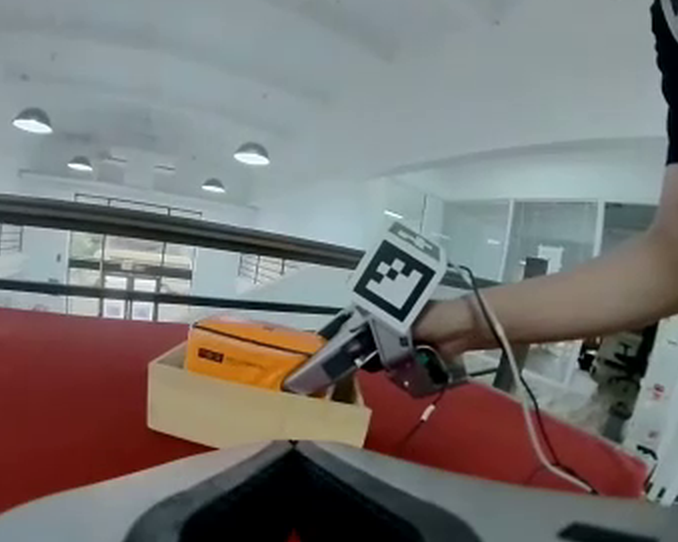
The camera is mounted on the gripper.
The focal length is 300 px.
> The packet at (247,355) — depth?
29 cm.
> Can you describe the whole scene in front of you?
A person's arm reaches in from the right, with a device bearing a black-and-white square marker at the hand, towards an orange item in an open, pale yellowish box. The box rests on a red surface. Behind it are dark railings, white walls, glass partitions and hanging dome lamps in a large, bright indoor space.
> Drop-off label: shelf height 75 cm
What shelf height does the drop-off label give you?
The label gives a shelf height of 75 cm.
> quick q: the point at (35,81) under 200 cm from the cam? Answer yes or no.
No.
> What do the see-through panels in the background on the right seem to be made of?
Glass, by the look of it.
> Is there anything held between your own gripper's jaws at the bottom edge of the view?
No, nothing can be seen held in my own jaws at the bottom edge.
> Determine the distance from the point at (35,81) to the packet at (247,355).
Looks like 630 cm.
